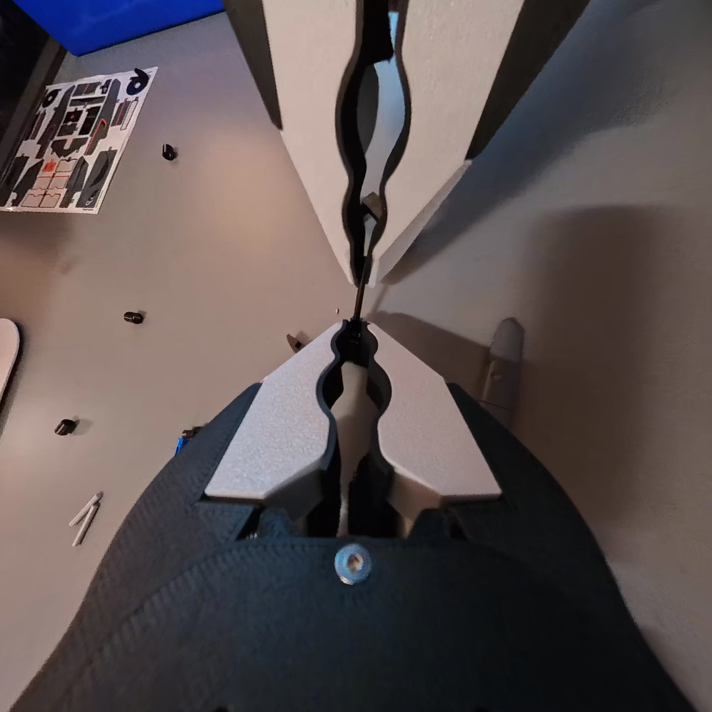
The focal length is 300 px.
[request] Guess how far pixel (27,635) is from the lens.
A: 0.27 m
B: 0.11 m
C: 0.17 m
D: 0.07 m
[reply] C
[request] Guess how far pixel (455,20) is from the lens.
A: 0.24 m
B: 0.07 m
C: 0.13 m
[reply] B
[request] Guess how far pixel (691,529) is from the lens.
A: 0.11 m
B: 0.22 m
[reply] A
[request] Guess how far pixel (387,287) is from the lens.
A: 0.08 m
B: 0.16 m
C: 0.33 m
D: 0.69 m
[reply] B
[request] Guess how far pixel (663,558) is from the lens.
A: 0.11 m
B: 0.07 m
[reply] A
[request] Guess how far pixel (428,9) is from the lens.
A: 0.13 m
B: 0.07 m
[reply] B
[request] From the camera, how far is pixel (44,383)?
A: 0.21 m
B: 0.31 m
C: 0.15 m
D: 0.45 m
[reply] A
